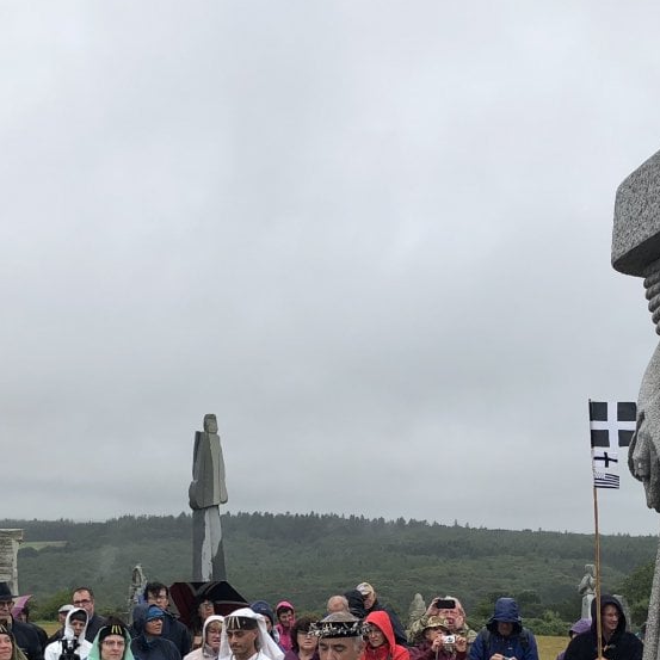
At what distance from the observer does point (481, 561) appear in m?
36.2

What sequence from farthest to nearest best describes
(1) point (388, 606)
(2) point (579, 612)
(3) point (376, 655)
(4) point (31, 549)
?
(4) point (31, 549), (2) point (579, 612), (1) point (388, 606), (3) point (376, 655)

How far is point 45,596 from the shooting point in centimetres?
2829

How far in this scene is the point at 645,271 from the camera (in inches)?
202

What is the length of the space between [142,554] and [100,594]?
12.8ft

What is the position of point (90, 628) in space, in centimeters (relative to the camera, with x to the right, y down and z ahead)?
(-194, 242, 875)

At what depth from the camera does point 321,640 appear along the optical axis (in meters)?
5.20

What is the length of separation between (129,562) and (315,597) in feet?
26.7

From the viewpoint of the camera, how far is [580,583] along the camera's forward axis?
53.2ft

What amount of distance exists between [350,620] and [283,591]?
22.7m

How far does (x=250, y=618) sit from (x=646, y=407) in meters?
3.53

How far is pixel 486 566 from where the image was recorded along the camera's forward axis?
3504cm

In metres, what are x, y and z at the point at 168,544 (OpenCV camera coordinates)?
(-4.92, 6.58, 33.09)

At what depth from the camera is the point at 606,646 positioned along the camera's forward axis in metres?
7.75

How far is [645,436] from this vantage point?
472 centimetres

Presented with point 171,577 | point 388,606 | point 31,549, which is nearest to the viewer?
point 388,606

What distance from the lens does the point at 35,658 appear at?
8.75m

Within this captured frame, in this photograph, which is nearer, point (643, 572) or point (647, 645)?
point (647, 645)

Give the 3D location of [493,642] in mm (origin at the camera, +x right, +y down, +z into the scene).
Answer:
(1324, 2535, 8615)

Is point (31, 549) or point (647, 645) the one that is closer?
point (647, 645)

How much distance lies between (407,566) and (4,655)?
27259mm

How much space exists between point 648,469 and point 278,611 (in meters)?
6.15

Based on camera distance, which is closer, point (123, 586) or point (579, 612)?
point (579, 612)
